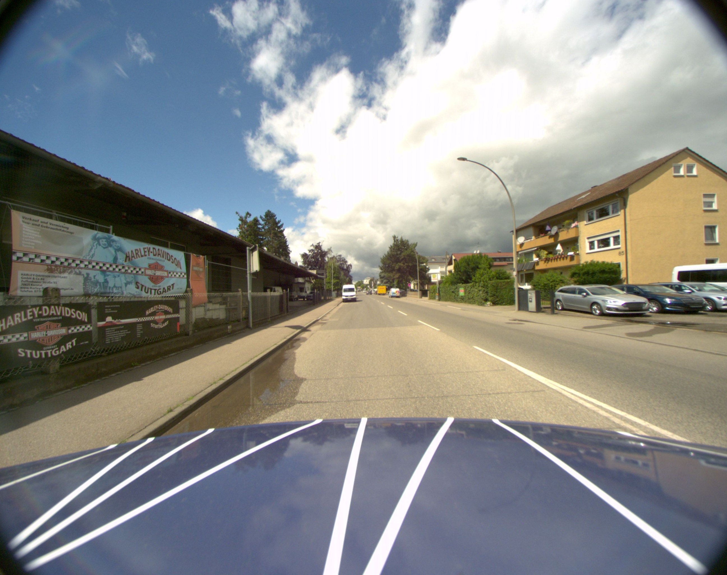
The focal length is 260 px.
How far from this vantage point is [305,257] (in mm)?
77776

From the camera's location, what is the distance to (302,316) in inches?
674

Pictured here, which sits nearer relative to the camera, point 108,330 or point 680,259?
point 108,330

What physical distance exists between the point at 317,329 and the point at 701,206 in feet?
106

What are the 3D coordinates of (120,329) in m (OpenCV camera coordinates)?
(-4.61, 0.74, 4.81)

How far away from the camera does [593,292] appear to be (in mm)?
14478

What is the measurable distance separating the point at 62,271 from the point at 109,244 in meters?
1.15

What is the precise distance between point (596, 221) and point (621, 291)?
49.5 feet

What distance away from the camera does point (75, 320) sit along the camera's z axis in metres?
4.07

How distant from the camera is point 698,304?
11.5 metres

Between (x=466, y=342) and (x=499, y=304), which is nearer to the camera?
(x=466, y=342)

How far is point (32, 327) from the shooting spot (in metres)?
3.50

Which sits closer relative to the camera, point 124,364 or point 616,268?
point 124,364

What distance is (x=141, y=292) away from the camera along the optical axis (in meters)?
6.51

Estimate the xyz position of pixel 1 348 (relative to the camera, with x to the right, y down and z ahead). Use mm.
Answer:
(-4527, 718, 3183)

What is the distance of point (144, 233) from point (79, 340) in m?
9.73

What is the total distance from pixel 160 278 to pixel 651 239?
3218 cm

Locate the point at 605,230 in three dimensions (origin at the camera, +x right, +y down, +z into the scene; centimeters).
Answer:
(2141, -532, 2269)

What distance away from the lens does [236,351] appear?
7.02 m

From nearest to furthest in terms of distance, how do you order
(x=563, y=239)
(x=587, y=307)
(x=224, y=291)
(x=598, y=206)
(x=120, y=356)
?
(x=120, y=356) → (x=587, y=307) → (x=224, y=291) → (x=598, y=206) → (x=563, y=239)

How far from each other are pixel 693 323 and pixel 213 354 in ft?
55.6

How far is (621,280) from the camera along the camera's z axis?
21.4 meters

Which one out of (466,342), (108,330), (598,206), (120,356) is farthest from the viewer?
(598,206)
